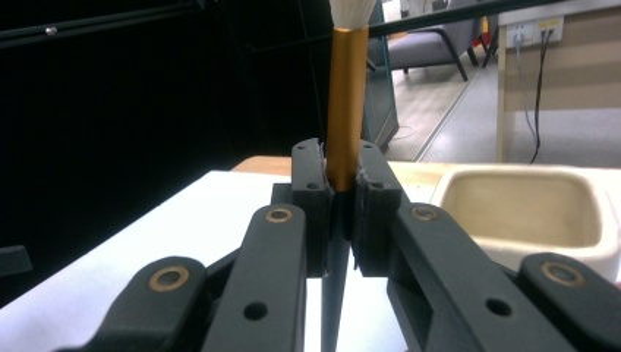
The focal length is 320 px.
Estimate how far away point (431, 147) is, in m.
1.950
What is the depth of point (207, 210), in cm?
47.8
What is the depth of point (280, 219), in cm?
7.5
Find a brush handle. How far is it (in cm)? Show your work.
Location: (350, 40)
Edge pixels: (340, 191), (350, 30)
Apparent size = √((350 − 340)² + (191 − 30)²) = 161 px
Actual size ≈ 4.3 cm
Depth = focal length × actual size / apparent size = 320 × 4.3 / 161 = 8.5 cm
